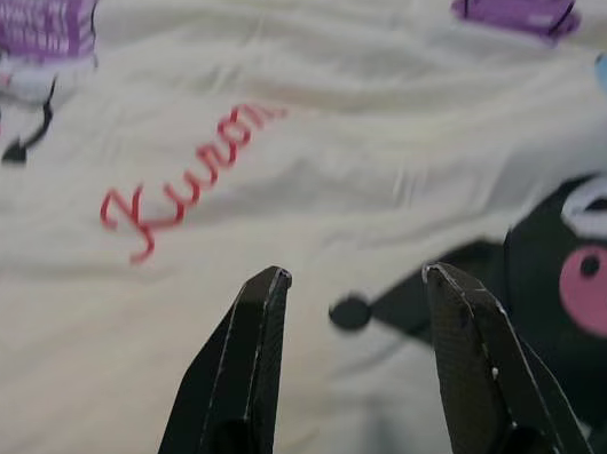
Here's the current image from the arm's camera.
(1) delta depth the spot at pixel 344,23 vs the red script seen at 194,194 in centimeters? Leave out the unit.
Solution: 6
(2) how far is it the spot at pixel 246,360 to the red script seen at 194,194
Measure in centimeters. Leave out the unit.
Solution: 18
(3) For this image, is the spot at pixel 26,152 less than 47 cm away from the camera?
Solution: Yes.
